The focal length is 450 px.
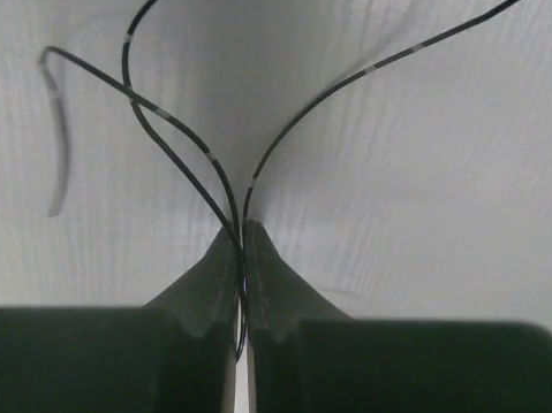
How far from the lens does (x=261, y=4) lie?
11.8cm

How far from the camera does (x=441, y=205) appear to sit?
15.6cm

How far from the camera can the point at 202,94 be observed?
131mm

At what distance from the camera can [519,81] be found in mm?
132

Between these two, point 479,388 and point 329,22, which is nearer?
point 479,388

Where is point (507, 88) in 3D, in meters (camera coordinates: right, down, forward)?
(0.067, -0.035, 0.133)

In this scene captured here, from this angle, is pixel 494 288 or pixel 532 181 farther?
pixel 494 288

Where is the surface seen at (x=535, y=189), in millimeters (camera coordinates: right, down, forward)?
(85, -6, 153)

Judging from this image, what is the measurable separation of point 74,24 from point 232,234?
0.074 meters

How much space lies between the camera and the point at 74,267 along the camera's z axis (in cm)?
16.9

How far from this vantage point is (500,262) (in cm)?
17.2

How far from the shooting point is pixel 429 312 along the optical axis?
0.185 m

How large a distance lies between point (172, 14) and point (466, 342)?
0.112 meters

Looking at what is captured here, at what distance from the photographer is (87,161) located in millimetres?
143

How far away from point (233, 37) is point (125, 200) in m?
0.068

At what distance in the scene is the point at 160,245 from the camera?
164mm

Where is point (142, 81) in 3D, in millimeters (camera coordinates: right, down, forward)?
(-39, -37, 128)

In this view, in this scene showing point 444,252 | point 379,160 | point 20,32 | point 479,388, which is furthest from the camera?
point 444,252

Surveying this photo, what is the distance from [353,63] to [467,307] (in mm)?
112

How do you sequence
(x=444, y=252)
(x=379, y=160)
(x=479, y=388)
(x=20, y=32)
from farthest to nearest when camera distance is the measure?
(x=444, y=252) → (x=379, y=160) → (x=20, y=32) → (x=479, y=388)

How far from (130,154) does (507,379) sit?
0.425 ft

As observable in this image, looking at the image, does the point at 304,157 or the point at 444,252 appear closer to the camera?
the point at 304,157
